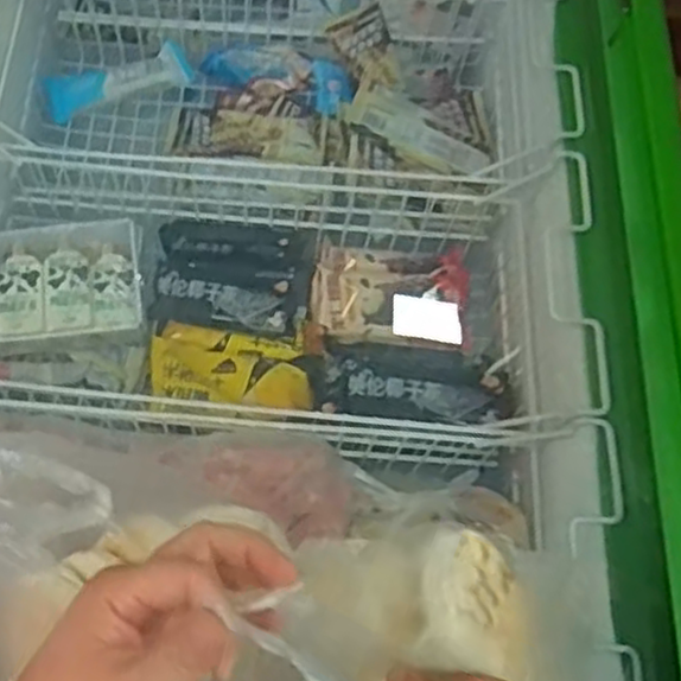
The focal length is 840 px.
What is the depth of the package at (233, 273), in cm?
100.5
